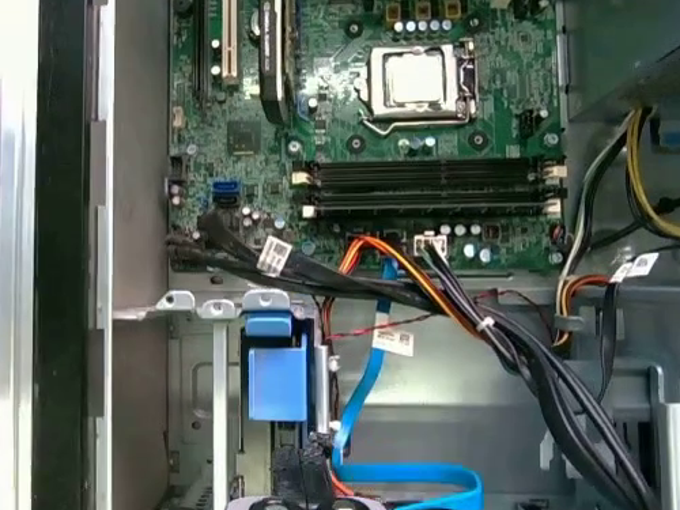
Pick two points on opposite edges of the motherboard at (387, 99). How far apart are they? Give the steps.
True size ≈ 24.3 cm
Edges: (172, 99), (559, 99)
Size in pixels = 559 - 172 = 387 px
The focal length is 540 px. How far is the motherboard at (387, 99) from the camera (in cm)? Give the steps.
Depth = focal length · true size / size in pixels = 540 · 24.3 / 387 = 33.9 cm
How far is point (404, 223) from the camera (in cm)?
32.9
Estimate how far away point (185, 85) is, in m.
0.351
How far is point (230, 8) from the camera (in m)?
0.338
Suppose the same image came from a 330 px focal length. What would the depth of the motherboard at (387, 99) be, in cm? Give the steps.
Depth = focal length · true size / size in pixels = 330 · 24.3 / 387 = 20.7 cm
